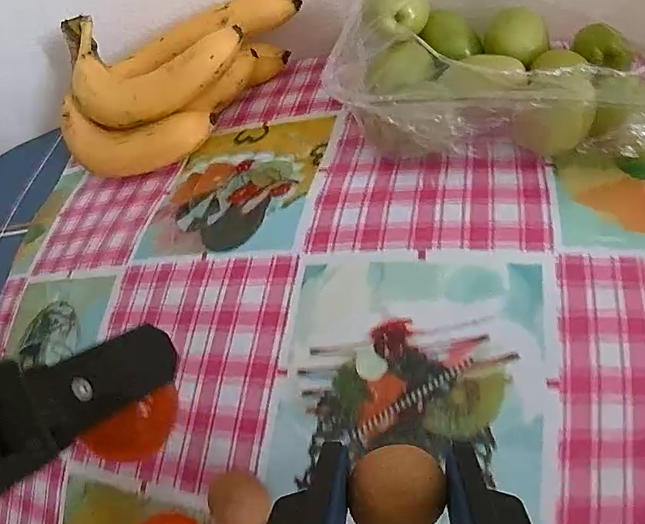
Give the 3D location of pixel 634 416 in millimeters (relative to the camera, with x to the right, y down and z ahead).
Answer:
(120, 57, 147)

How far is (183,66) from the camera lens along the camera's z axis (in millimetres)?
295

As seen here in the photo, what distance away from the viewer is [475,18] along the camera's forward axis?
10.66 inches

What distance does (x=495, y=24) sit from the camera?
258 mm

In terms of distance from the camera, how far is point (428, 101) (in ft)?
0.674

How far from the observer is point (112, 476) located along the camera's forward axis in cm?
21.0

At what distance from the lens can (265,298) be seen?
0.777ft

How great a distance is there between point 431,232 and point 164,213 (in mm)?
180

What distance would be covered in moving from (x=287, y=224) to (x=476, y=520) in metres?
0.202

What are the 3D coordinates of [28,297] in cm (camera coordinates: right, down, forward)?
(-23.2, 1.8, 31.9)

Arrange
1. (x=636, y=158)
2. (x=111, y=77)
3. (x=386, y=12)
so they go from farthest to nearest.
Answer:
(x=111, y=77)
(x=386, y=12)
(x=636, y=158)

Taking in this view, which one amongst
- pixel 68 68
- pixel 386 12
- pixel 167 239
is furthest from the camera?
pixel 68 68

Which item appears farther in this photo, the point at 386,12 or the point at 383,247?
the point at 386,12

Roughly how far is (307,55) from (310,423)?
0.300 meters

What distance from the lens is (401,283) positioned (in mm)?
215

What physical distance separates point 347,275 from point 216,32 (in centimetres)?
19.7

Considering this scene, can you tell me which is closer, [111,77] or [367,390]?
[367,390]

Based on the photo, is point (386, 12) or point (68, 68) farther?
point (68, 68)

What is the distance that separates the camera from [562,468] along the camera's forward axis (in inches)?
5.78

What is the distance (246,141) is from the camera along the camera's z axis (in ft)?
1.072

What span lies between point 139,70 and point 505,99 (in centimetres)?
28.1

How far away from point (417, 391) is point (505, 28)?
22.4 cm

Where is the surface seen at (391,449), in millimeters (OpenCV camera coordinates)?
(16, 46, 110)
